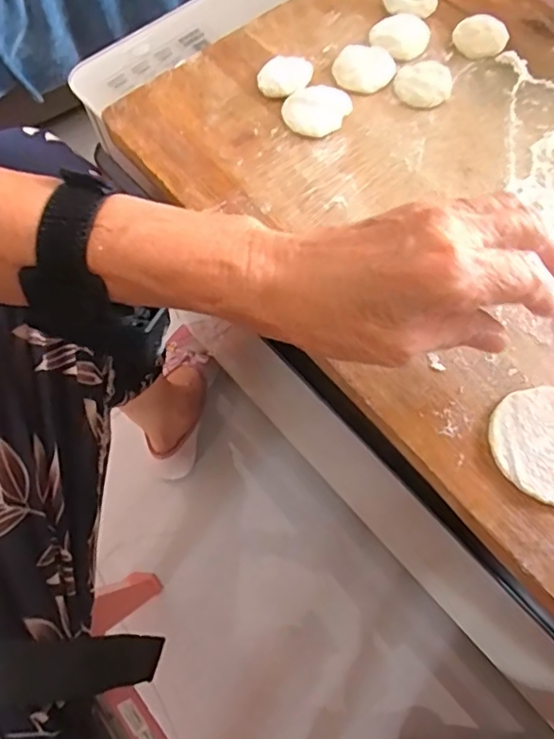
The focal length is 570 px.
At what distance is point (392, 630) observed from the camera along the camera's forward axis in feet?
2.188

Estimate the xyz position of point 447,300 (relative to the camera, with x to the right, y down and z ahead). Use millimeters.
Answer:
(64, -26, 209)

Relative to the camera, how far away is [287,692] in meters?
0.662

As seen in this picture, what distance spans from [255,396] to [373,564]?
0.257m

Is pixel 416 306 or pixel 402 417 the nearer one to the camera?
pixel 416 306

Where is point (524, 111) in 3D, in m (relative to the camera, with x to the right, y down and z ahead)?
(0.161, -0.167, 0.364)

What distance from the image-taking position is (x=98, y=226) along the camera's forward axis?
230 millimetres

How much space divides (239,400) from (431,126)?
0.483m

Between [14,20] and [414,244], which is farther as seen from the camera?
[14,20]

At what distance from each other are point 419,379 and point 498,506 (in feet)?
0.238

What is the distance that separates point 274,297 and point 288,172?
0.515 ft

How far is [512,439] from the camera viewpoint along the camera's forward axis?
0.279m

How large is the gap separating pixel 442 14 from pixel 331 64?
93mm

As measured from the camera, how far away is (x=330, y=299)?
0.222m

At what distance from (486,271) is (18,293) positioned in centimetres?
20.0

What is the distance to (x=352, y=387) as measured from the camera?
298 millimetres

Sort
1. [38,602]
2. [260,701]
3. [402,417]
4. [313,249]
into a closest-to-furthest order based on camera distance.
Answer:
[313,249], [402,417], [38,602], [260,701]

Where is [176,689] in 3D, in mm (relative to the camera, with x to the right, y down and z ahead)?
(-117, 373, 665)

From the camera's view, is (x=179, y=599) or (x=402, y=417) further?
(x=179, y=599)

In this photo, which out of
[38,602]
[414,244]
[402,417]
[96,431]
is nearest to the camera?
[414,244]

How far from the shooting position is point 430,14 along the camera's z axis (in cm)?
39.8

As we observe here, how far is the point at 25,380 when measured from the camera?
335 millimetres

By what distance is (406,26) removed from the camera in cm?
38.6
